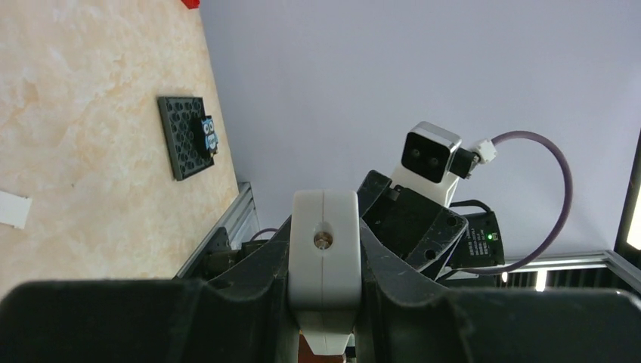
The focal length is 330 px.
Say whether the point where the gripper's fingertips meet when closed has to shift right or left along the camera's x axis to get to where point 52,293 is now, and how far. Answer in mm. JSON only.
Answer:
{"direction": "left", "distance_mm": 28}

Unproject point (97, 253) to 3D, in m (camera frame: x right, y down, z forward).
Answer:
(-0.245, 0.077, 0.346)

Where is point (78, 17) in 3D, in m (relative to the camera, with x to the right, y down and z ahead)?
(-0.267, -0.178, 0.348)

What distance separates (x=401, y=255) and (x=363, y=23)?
579 millimetres

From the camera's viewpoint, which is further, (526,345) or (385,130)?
(385,130)

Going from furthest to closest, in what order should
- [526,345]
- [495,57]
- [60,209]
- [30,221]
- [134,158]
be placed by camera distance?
[495,57]
[134,158]
[60,209]
[30,221]
[526,345]

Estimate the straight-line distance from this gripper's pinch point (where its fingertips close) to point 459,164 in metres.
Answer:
0.174

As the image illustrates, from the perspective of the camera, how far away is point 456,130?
76.4 centimetres

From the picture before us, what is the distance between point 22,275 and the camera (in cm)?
26.7

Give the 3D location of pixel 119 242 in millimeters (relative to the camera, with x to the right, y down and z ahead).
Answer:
(-242, 71, 378)

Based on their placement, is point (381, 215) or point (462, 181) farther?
point (462, 181)

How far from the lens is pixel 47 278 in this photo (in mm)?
289

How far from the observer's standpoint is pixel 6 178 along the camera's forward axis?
10.33 inches

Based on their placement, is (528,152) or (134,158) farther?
(528,152)

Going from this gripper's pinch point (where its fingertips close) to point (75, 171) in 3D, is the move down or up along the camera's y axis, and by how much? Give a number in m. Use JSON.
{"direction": "up", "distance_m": 0.030}

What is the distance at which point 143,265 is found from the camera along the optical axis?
1.368ft

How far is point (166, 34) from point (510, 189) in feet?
2.672

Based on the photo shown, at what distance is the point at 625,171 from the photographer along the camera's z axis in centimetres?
77.6

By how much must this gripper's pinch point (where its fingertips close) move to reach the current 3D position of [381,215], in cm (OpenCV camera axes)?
(4.9, 1.0, 13.8)

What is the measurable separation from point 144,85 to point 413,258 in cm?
42.5

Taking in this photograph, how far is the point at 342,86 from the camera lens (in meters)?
0.741

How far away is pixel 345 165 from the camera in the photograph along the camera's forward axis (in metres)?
0.811

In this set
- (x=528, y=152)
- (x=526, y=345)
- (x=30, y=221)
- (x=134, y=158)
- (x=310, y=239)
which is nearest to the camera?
(x=526, y=345)

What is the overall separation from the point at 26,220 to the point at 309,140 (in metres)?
0.576

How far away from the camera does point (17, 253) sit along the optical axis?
0.870 ft

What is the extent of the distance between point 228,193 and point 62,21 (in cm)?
43.7

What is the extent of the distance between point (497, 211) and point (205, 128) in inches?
28.44
